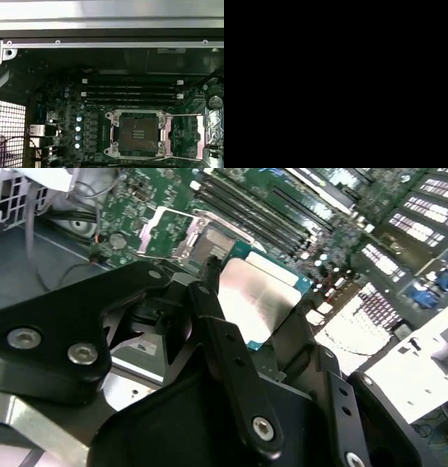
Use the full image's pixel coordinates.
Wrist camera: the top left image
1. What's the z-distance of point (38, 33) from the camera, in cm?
23.0
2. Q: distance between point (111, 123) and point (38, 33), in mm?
175
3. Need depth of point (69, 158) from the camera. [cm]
34.7
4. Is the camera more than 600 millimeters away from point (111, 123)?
Nope.
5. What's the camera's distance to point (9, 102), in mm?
291
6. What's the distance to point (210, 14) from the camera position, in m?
0.390
